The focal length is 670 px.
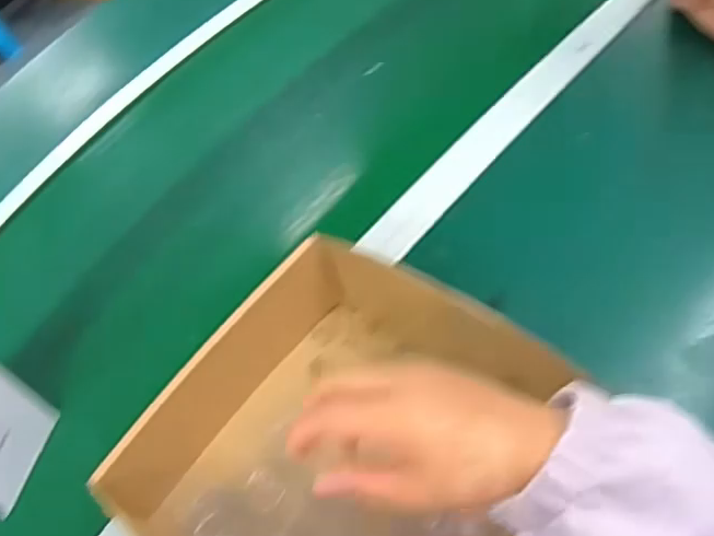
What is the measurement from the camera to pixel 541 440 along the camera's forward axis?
11.56 inches

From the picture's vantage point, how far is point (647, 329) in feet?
1.476

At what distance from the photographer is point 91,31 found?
3.523 feet

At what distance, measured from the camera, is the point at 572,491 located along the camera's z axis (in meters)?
0.278

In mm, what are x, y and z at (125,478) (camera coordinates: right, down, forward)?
(-148, 128, 392)

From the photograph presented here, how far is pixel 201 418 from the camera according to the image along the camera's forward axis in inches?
17.23

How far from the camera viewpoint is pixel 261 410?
0.461m

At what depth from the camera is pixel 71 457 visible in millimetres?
533

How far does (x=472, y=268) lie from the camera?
1.634 feet

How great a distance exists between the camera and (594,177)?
1.799ft

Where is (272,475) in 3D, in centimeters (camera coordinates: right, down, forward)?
(-5.8, 14.0, 43.9)
